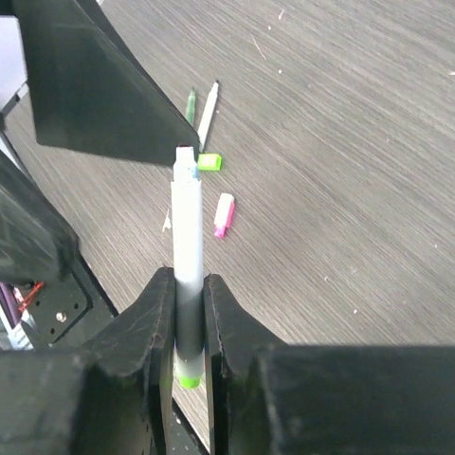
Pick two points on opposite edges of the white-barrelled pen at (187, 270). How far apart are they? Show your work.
True size ≈ 7.5 cm
Edges: (185, 147), (190, 389)
Size in the image = √((190 - 185)² + (389 - 147)²) = 242 px
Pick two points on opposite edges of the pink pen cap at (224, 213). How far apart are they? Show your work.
True size ≈ 4.3 cm
Edges: (219, 238), (229, 194)
Size in the image = √((229 - 219)² + (238 - 194)²) = 45 px
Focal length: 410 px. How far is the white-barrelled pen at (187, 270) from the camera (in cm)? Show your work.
Distance from the camera = focal length × true size / size in the image = 410 × 7.5 / 242 = 12.7 cm
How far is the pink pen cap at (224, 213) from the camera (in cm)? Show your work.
Distance from the camera = focal length × true size / size in the image = 410 × 4.3 / 45 = 39.2 cm
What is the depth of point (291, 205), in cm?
36.9
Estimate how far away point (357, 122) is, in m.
0.360
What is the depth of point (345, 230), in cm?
34.3
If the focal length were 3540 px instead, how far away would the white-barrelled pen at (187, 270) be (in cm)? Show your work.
Distance from the camera = focal length × true size / size in the image = 3540 × 7.5 / 242 = 109.7 cm
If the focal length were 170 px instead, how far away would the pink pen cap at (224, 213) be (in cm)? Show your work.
Distance from the camera = focal length × true size / size in the image = 170 × 4.3 / 45 = 16.2 cm
